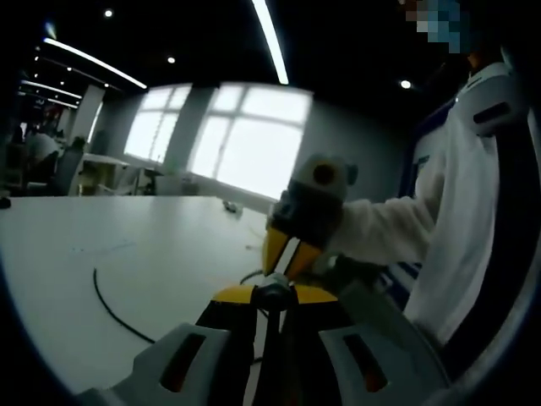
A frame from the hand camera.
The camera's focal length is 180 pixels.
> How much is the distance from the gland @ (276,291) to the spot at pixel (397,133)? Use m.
2.959 m
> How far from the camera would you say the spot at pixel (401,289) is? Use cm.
135.5 cm
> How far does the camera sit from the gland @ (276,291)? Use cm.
10.2 cm
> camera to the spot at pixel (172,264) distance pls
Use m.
0.502 m
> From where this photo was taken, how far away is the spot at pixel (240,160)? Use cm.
259.9 cm
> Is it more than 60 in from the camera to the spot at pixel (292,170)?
Yep
